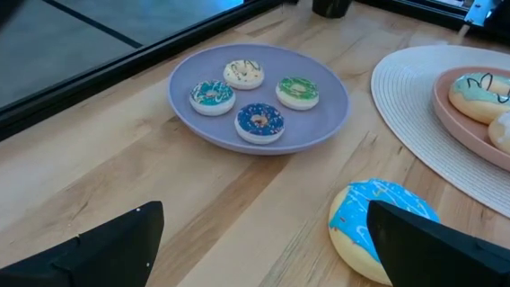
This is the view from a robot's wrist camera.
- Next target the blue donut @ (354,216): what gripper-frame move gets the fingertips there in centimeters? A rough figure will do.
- right: 7 centimetres, down: 5 centimetres, forward: 8 centimetres
